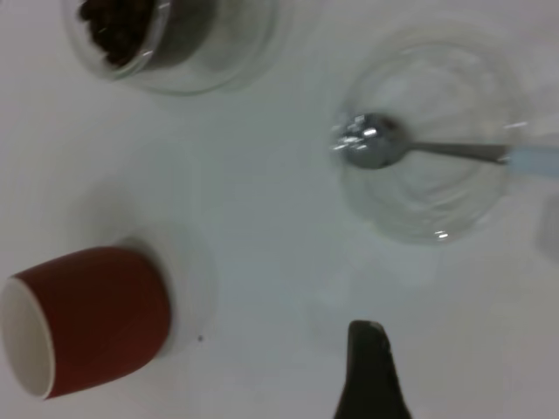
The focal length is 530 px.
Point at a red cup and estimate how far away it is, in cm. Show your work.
Pixel: (86, 314)
Endpoints: (64, 257), (105, 381)
Apparent size = √((105 − 64)² + (381 − 257)²) = 131 px
Physical size ≈ 8.8 cm
Distance = focal length × physical size ÷ apparent size = 530 × 8.8 ÷ 131 = 35.6 cm
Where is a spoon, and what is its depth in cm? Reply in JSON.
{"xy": [373, 141], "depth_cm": 26.2}
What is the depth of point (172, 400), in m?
0.404
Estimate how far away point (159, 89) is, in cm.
36.1
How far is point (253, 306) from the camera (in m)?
0.333
